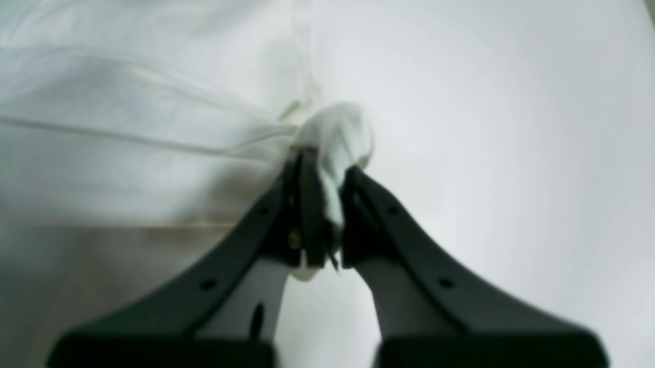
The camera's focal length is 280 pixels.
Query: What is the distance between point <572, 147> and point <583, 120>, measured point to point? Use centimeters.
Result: Straight line: 3 cm.
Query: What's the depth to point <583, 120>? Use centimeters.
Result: Close to 27 cm.
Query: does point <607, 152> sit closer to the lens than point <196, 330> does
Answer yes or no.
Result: no
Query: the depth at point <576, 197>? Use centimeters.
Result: 26 cm from the camera.
